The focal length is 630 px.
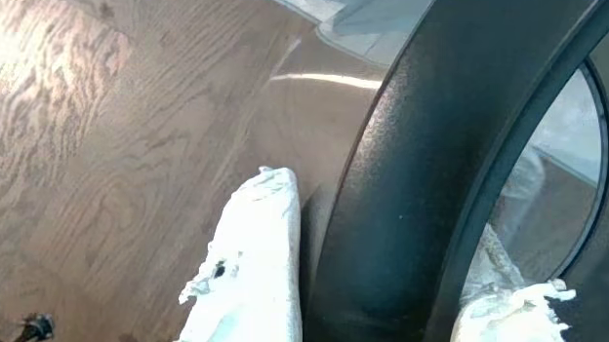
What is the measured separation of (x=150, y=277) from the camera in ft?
2.585

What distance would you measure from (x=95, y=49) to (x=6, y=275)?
1.034 ft

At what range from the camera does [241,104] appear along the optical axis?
793 millimetres

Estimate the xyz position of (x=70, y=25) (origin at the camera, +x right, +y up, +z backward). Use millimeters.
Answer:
(-300, 184, -822)

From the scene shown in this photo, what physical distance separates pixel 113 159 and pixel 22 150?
0.404ft

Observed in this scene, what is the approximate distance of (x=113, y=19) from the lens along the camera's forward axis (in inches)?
32.20

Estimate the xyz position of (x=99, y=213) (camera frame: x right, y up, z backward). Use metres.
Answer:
(-0.264, -0.056, -0.801)

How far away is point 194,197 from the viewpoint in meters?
0.790

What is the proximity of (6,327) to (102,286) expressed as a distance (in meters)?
0.143

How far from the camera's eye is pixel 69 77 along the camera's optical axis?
0.817 metres

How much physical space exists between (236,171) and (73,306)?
0.274 meters

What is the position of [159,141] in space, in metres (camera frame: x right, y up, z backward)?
(-0.184, 0.035, -0.800)

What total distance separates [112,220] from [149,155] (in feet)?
0.315

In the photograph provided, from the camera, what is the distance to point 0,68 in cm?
82.7

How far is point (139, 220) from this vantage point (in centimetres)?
79.5

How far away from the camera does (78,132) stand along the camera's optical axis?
811mm

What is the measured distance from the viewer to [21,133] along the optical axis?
2.686 feet

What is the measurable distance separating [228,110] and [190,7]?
14.0 centimetres
